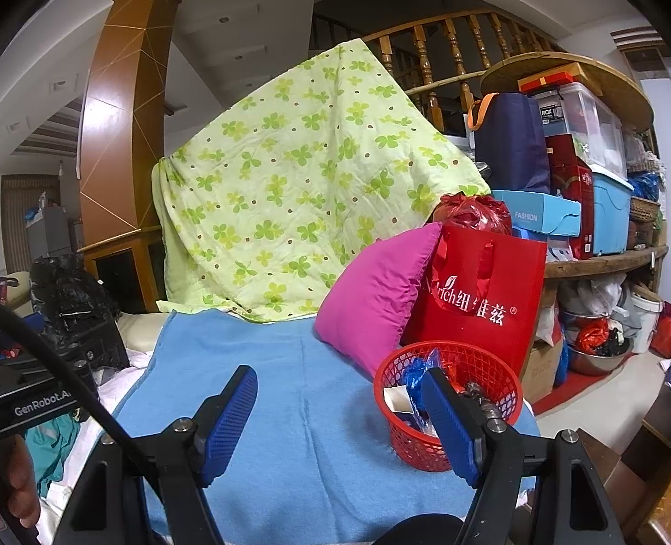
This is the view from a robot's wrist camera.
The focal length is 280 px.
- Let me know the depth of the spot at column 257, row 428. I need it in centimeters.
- Looks like 47.0cm.
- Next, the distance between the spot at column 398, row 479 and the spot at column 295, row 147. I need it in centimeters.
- My estimate is 130.7cm.
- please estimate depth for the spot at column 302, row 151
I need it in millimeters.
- 1222mm.
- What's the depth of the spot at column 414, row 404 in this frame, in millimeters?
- The spot at column 414, row 404 sits about 362mm away.
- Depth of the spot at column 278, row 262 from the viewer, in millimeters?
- Looks like 1232mm.
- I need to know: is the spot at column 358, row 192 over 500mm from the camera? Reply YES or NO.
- YES
